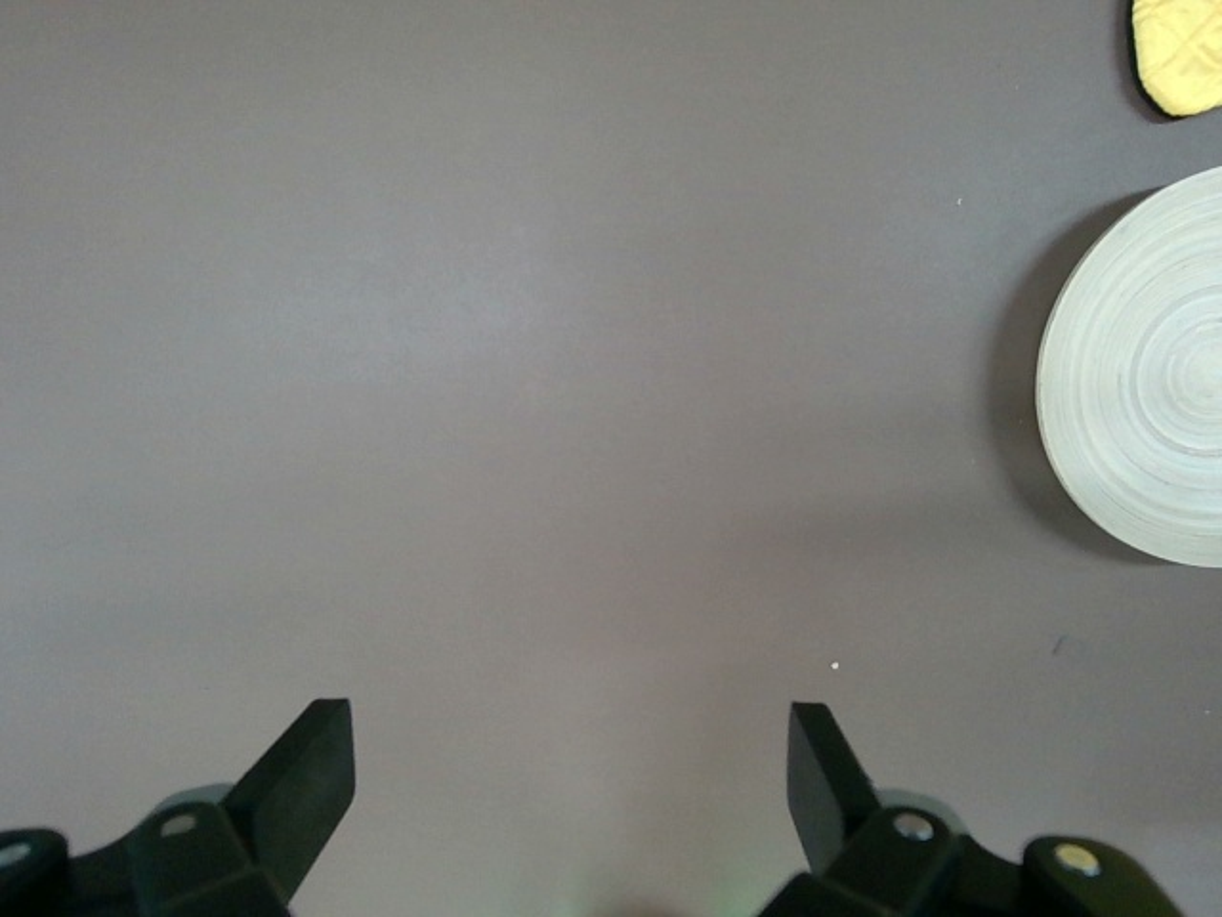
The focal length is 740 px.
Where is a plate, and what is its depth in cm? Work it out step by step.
Pixel: (1146, 373)
Endpoints: (1128, 213), (1128, 543)
Size in the image = 543 - 213 = 330 px
Real size ≈ 24.8 cm
Distance = focal length · real size / size in the image = 740 · 24.8 / 330 = 55.6 cm
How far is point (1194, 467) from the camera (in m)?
0.57
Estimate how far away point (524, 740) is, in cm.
66.9
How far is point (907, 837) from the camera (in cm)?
10.2
